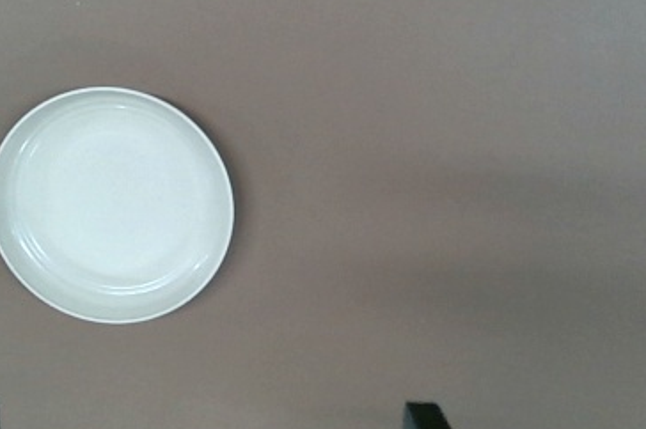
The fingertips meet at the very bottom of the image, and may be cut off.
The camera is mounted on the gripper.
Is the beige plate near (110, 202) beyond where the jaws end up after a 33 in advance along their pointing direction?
No
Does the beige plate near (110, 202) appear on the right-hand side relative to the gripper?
No
